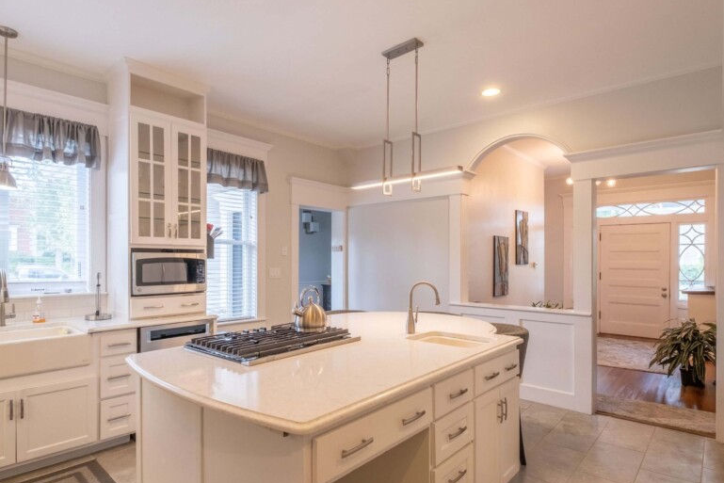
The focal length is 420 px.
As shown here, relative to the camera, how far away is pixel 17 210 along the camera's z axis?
2.93 meters

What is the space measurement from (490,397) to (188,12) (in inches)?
109

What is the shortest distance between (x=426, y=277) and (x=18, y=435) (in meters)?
3.96

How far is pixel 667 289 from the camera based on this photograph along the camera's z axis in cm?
710

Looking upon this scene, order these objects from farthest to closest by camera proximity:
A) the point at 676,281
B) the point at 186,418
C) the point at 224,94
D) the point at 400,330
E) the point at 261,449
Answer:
1. the point at 676,281
2. the point at 224,94
3. the point at 400,330
4. the point at 186,418
5. the point at 261,449

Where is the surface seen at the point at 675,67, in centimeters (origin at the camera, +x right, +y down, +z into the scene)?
(234, -129, 345)

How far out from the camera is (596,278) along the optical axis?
149 inches

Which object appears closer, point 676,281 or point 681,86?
point 681,86

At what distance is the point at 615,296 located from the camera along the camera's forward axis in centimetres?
755

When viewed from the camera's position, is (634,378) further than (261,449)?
Yes

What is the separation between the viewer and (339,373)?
158cm

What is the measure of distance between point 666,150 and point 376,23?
2.50 metres

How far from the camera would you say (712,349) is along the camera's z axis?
4.50 meters

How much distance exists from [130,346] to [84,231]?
3.57 feet

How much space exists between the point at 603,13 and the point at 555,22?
0.25 meters

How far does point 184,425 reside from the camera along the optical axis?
151 cm

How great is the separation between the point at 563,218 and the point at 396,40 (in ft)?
20.1

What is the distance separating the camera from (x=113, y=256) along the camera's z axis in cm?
324

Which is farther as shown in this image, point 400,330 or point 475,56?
point 475,56

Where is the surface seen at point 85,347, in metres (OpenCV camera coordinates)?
(-1.83, 0.70, 2.62)

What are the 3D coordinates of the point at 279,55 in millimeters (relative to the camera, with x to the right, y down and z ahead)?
(-611, -1338, 3107)

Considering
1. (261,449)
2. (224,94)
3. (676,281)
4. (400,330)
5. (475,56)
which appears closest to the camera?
(261,449)

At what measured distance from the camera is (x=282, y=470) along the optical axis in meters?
1.20
